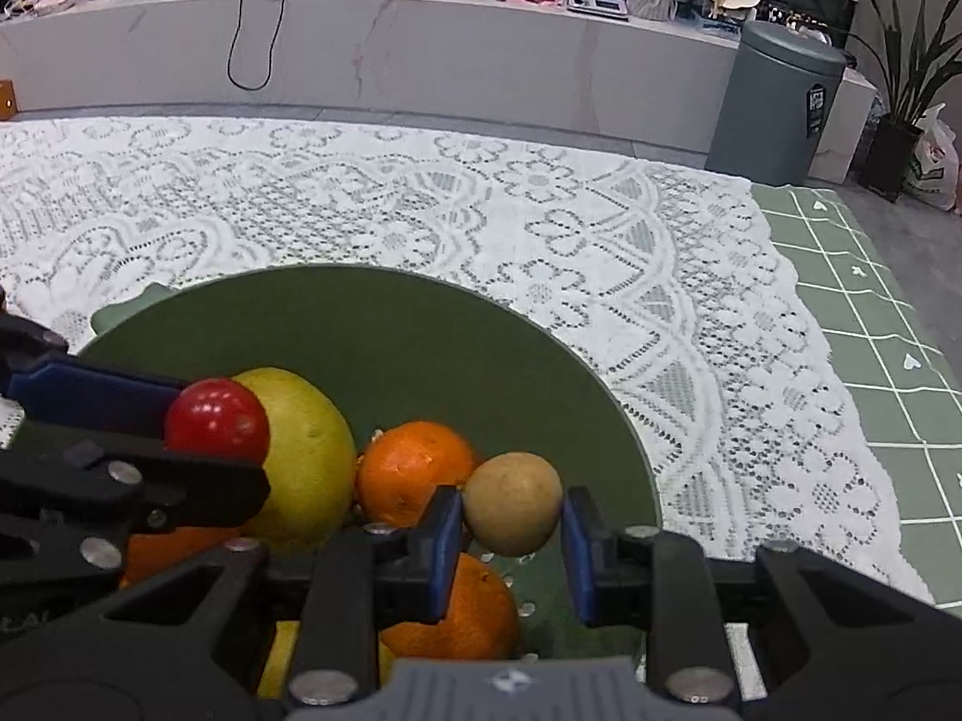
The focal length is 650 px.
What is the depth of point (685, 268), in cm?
40.8
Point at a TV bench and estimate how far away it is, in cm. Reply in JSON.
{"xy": [352, 40], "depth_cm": 139.8}
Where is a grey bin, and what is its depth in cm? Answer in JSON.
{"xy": [780, 104], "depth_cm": 122.8}
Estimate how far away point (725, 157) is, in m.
1.411
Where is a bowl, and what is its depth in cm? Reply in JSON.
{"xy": [436, 322], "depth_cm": 23.3}
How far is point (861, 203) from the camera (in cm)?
153.2
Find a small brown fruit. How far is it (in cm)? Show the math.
Position in the image: (513, 503)
Opposite edges: (508, 452), (520, 556)
Size in pixels = √((520 - 508)² + (556 - 452)²) = 105 px
Real size ≈ 2.4 cm
Distance = focal length · real size / size in pixels = 650 · 2.4 / 105 = 14.9 cm
